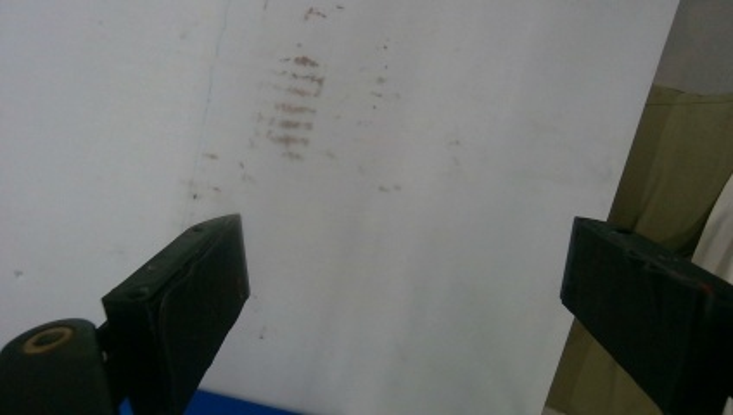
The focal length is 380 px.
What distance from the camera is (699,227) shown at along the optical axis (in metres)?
0.363

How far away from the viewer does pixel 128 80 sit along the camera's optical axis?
0.267 metres

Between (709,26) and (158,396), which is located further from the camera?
(709,26)

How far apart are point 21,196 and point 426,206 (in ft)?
0.982

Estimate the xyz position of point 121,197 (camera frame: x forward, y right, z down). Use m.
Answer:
(0.275, -0.181, -0.007)

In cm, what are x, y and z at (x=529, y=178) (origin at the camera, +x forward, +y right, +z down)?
(26.8, 11.6, -2.1)

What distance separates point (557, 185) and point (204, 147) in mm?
255

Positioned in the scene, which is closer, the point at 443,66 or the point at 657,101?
the point at 443,66

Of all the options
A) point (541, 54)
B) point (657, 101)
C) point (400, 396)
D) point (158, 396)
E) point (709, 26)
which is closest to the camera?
point (158, 396)

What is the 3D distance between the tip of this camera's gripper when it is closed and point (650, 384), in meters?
0.067

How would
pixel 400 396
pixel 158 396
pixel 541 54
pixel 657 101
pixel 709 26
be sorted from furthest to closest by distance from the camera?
1. pixel 709 26
2. pixel 657 101
3. pixel 400 396
4. pixel 541 54
5. pixel 158 396

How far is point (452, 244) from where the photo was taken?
27.3 cm

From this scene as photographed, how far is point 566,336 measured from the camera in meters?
0.278

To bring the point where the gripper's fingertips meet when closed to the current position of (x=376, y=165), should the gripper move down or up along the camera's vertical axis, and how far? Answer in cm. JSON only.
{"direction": "up", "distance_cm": 3.8}

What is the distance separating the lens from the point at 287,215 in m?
0.273

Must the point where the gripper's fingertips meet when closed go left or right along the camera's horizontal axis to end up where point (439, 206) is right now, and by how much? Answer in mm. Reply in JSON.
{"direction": "right", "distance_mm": 43}

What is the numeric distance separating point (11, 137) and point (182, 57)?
0.462 feet

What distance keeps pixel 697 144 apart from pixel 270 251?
0.404 meters

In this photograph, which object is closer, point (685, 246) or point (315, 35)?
point (315, 35)

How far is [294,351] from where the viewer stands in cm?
28.2

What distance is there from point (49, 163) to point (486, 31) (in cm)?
33.0

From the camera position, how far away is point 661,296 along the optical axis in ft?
0.216

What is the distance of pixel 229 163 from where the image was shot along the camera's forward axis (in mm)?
271

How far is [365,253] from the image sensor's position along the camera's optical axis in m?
0.274

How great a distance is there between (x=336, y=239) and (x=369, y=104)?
9.9 centimetres

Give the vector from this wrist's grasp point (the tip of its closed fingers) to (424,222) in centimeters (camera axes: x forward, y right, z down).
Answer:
(15.8, 3.2, 0.3)

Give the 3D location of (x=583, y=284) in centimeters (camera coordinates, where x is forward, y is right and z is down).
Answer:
(8.8, 5.1, 1.8)
